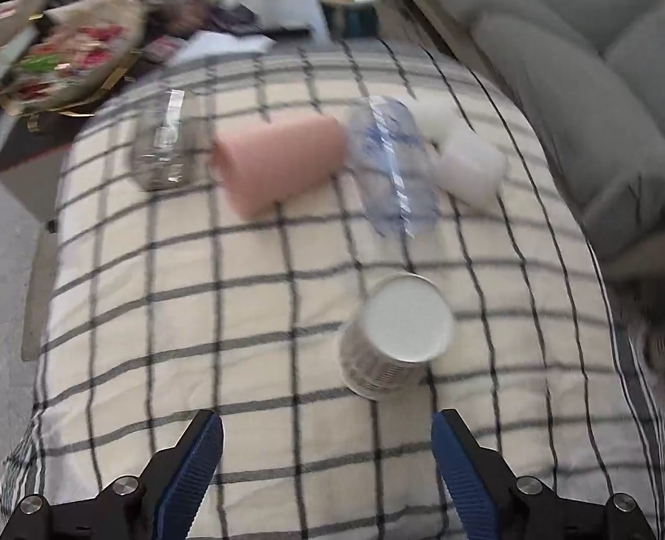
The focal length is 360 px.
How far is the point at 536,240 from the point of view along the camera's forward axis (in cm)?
33.5

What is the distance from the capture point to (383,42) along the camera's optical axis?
0.460 metres

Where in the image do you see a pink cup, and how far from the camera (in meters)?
(279,164), 0.274 meters

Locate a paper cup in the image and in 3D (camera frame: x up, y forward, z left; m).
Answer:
(395,332), at (-0.033, 0.187, -0.034)

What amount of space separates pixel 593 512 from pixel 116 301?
33.5 centimetres

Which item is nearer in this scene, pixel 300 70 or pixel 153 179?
pixel 153 179

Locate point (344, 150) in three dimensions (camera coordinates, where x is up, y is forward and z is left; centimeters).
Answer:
(10.7, 30.7, -1.1)

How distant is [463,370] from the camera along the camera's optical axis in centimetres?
27.2

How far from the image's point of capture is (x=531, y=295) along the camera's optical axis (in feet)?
1.015

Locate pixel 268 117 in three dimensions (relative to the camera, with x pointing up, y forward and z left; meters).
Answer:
(0.173, 0.370, 0.070)

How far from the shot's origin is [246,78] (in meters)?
0.399

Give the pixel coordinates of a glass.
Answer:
(165, 146)

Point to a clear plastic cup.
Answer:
(392,173)

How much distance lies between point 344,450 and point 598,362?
27.6cm

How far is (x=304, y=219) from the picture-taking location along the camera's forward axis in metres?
0.318

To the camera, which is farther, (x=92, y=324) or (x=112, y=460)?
(x=92, y=324)

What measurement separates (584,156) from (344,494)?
0.762 m

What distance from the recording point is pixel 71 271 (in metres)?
0.278

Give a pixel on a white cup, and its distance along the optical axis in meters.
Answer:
[470,164], 0.297 meters

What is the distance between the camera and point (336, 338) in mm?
275

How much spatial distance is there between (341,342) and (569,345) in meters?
0.228

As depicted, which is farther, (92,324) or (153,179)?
(153,179)
